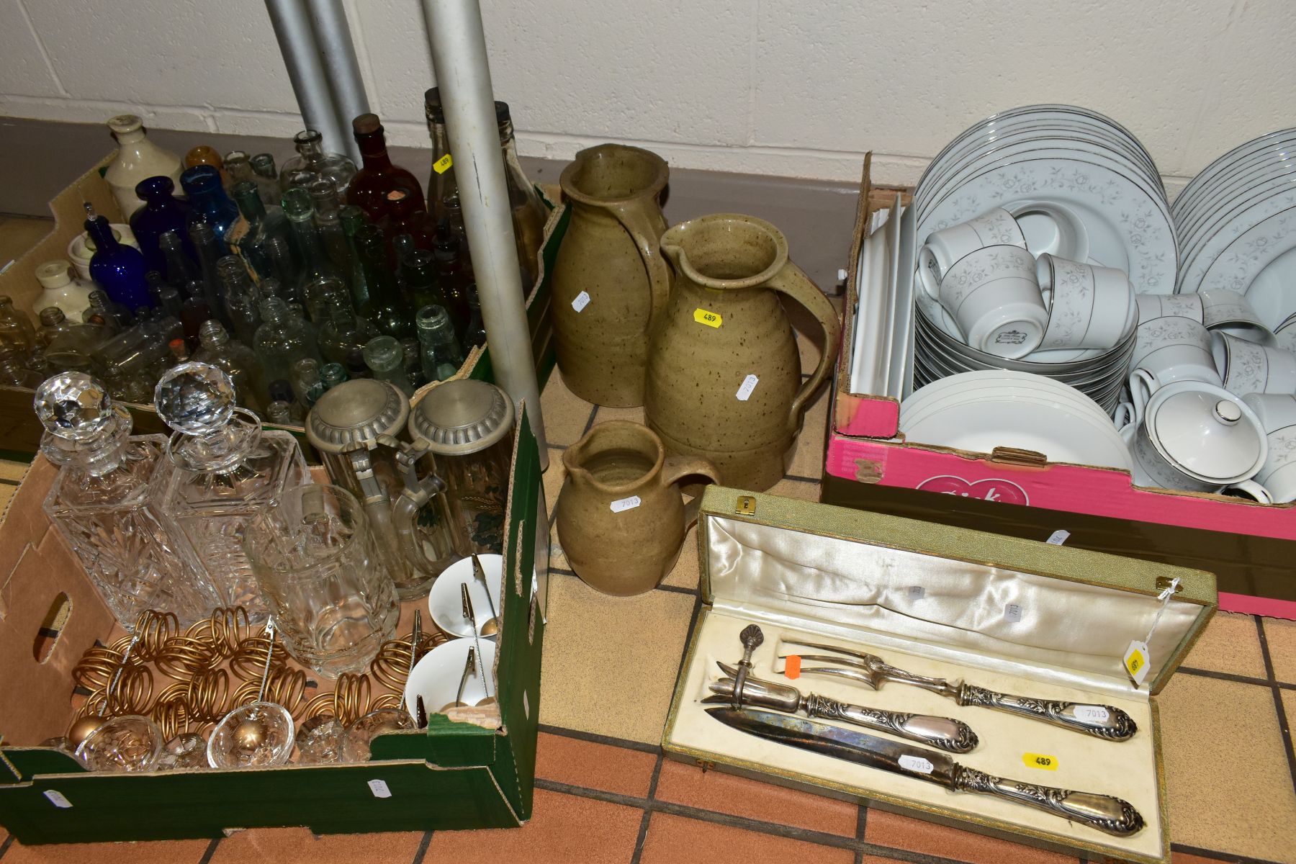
**Give me a length estimate for the stoneware jug located at (732, 348).
A. 14.9cm
B. 25.9cm**
B

**will need to grip the stoneware jug located at (732, 348), how wide is it
A. 32.4cm
B. 17.8cm
C. 5.3cm
D. 9.7cm**
B

**Depth to the cut crystal decanter located at (220, 474), please.
A. 177.4cm
B. 107.3cm**
B

**What's the distance to the stoneware jug located at (732, 348) from the camera position?
A. 23.5cm
B. 111.8cm
C. 39.5cm
D. 66.5cm**
B

